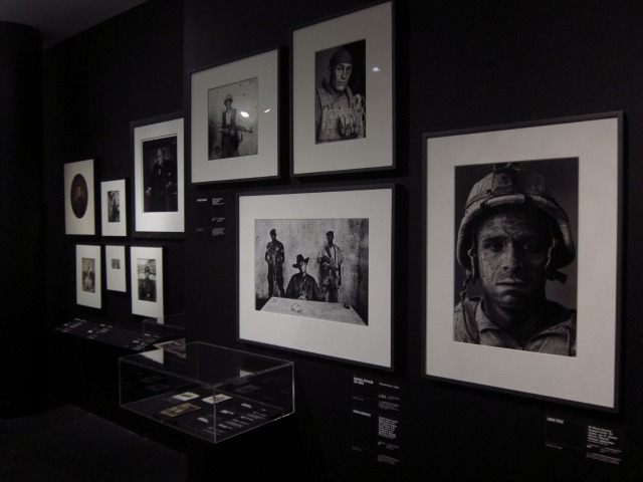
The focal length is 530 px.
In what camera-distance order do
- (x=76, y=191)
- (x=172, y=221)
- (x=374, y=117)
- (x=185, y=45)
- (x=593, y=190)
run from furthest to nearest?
1. (x=76, y=191)
2. (x=172, y=221)
3. (x=185, y=45)
4. (x=374, y=117)
5. (x=593, y=190)

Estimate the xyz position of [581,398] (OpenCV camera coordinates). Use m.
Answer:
(0.96, 0.58, 1.93)

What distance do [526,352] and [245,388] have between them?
1290 mm

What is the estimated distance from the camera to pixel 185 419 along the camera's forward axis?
2.55m

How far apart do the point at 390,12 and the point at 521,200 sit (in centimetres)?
104

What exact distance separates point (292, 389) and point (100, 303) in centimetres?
308

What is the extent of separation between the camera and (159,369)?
2.67m

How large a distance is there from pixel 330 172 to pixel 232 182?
2.34 ft

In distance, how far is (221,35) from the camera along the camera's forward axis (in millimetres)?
3137

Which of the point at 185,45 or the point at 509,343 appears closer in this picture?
the point at 509,343

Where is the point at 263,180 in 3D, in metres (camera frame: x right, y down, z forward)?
(-0.32, -0.34, 2.93)

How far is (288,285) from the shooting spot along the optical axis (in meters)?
2.81

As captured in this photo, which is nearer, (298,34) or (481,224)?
(481,224)

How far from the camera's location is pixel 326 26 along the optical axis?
2.61 m

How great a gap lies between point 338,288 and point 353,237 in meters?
0.27

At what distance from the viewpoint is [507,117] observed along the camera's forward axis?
2.11 metres

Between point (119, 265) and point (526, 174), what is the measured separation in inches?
155

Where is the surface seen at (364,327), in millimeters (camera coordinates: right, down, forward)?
(204, 415, 2510)

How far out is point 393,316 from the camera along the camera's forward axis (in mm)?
2395

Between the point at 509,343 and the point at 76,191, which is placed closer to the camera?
the point at 509,343

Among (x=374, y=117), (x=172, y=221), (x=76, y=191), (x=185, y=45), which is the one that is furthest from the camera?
(x=76, y=191)

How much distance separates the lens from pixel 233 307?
3088 mm

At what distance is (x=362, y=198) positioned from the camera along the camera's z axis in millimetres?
2504
